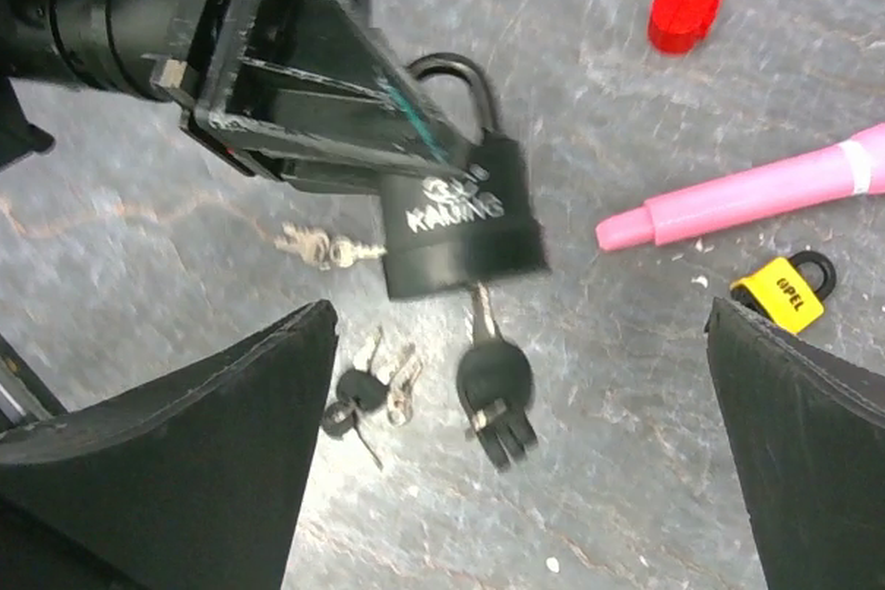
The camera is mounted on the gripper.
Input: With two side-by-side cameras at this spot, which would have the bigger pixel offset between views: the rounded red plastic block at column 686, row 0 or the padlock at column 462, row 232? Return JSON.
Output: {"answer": "the padlock"}
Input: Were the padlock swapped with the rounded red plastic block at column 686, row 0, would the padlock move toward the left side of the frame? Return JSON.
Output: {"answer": "no"}
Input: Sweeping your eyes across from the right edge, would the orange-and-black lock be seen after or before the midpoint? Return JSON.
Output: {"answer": "before"}
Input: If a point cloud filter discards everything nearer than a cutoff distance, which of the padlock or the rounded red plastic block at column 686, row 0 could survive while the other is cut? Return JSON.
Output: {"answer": "the rounded red plastic block"}
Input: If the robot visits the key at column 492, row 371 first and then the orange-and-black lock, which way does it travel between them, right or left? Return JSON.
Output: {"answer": "right"}
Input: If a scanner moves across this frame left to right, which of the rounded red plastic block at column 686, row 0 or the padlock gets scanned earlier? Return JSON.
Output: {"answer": "the padlock"}
